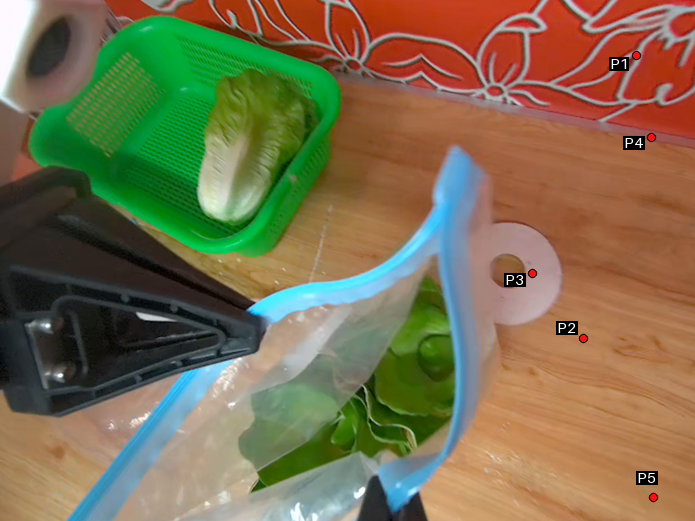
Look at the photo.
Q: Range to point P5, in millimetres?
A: about 320 mm
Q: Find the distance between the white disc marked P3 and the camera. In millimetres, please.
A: about 425 mm
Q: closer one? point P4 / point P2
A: point P2
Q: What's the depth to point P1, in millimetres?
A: about 437 mm
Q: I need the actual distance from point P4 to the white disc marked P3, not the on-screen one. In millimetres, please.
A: about 265 mm
